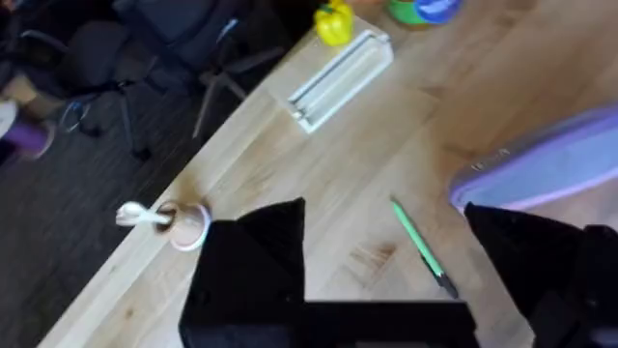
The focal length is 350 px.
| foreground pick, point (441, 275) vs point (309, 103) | point (441, 275) |
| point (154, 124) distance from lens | 1.93 m |
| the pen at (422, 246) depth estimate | 0.45 m |
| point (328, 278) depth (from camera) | 0.49 m |
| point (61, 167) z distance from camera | 2.17 m |
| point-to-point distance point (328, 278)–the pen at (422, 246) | 0.13 m |
